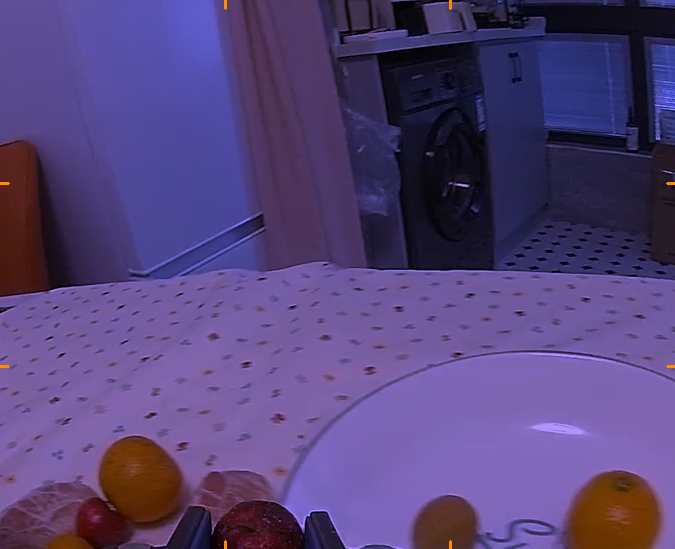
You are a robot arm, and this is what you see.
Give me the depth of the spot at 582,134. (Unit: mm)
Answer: 2575mm
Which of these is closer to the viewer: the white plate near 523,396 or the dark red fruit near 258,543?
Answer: the dark red fruit
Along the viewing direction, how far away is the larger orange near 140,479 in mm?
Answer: 248mm
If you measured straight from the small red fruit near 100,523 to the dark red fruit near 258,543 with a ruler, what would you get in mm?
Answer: 158mm
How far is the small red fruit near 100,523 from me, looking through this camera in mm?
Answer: 237mm
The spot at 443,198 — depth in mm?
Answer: 1845mm
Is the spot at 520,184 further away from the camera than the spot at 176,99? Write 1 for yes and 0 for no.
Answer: 1
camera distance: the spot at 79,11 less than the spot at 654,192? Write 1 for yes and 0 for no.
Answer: 1
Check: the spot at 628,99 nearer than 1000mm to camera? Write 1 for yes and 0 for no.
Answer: 0
